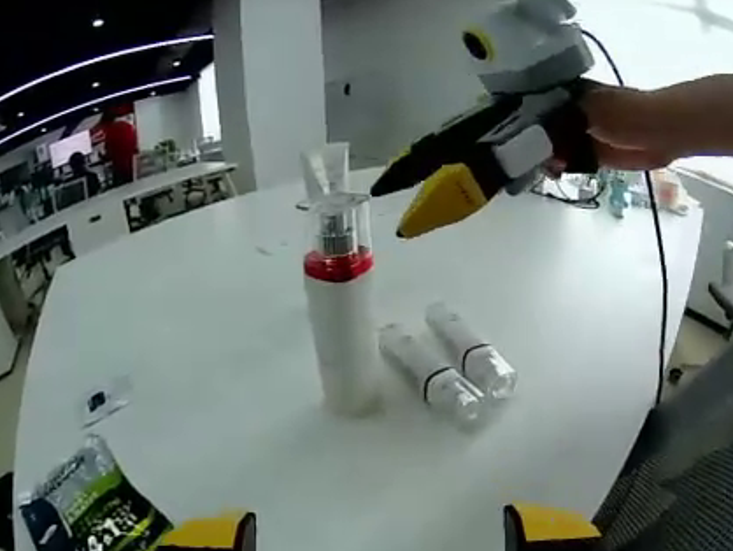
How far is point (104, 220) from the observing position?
1.816m

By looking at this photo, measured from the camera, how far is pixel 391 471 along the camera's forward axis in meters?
0.226

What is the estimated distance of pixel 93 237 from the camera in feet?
5.823

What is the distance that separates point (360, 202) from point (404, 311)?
211 millimetres

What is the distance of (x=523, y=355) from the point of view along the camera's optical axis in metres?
0.332

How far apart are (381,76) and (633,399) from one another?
134.27 inches

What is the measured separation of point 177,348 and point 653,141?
0.478 m

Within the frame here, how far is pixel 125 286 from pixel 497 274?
0.613m

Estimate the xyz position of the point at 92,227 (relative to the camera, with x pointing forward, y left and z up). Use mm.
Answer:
(1759, 1619, 371)

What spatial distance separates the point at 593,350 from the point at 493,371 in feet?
0.476

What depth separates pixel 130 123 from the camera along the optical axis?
3187 millimetres

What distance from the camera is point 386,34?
2.861 meters

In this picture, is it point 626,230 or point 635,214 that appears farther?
point 635,214

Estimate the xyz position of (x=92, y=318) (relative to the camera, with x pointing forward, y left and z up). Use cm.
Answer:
(46.8, 43.5, -4.5)

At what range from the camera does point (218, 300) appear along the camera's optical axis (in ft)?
1.554

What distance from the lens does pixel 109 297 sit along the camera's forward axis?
1.742 ft

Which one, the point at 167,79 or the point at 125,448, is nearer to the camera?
the point at 125,448

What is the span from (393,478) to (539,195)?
0.977 meters

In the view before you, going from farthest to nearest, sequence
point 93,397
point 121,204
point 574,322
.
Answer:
point 121,204
point 574,322
point 93,397

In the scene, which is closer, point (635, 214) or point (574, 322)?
point (574, 322)

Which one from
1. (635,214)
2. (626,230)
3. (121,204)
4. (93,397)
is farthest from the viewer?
(121,204)

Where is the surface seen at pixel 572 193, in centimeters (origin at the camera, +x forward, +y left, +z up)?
(101.7, -63.3, 28.1)

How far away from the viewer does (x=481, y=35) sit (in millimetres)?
191
